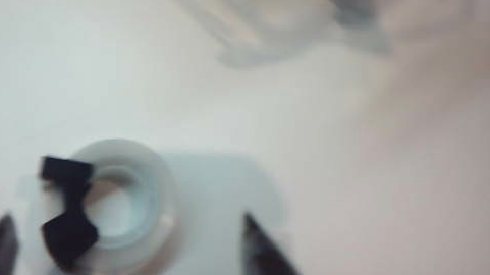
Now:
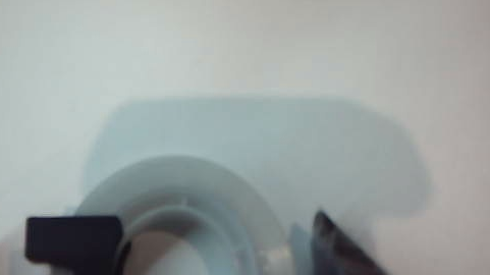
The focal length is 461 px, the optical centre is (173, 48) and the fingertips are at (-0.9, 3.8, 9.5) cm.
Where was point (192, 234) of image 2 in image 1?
[127, 186]
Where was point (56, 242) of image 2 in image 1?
[57, 171]
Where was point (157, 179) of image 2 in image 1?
[116, 151]
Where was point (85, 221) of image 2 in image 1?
[74, 163]
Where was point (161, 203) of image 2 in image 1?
[117, 163]
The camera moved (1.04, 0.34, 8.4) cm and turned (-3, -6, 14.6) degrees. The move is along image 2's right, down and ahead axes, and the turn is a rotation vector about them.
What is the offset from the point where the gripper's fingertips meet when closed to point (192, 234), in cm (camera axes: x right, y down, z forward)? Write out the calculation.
In image 1: (127, 186)
Lens distortion: small
Without the rotation = (127, 186) rotated by (3, 6, -14.6) degrees = (208, 161)
Shift in y = 161 - 234 = -73 px
Pixels from centre = 161 - 48 = 113 px
Depth = (focal length * move down - pixels from centre * move ahead) / shift = (461 * 0.34 - 113 * 8.4) / (-73) = (156.74 - 949.2) / (-73) = -792.46 / (-73) = 10.9 cm
Right of the camera = (x - centre x) * depth / focal length = (192 - 173) * 10.9 / 461 = 0.4 cm
Down from the camera = (y - centre y) * depth / focal length = (234 - 48) * 10.9 / 461 = 4.4 cm
From the fingertips = (right, down, depth) - fingertips = (0.4, 4.4, 10.9) - (-0.9, 3.8, 9.5) = (1.3, 0.6, 1.4) cm
Is that point where the fingertips would close? maybe
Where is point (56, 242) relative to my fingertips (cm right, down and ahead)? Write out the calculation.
In image 1: (57, 171)
Lens distortion: small
Without the rotation = (57, 171) rotated by (3, 6, -14.6) degrees = (138, 162)
Shift in x = 138 - 56 = 82 px
Pixels from centre = 138 - 173 = -35 px
Depth = (focal length * move right - pixels from centre * move ahead) / shift = (461 * 1.04 - (-35) * 8.4) / 82 = (479.44 - (-294)) / 82 = 773.44 / 82 = 9.4 cm
Right of the camera = (x - centre x) * depth / focal length = (56 - 173) * 9.4 / 461 = -2.4 cm
Down from the camera = (y - centre y) * depth / focal length = (242 - 48) * 9.4 / 461 = 4.0 cm
From the fingertips = (right, down, depth) - fingertips = (-2.4, 4.0, 9.4) - (-0.9, 3.8, 9.5) = (-1.5, 0.2, -0.1) cm
Is that point where the fingertips would close? yes
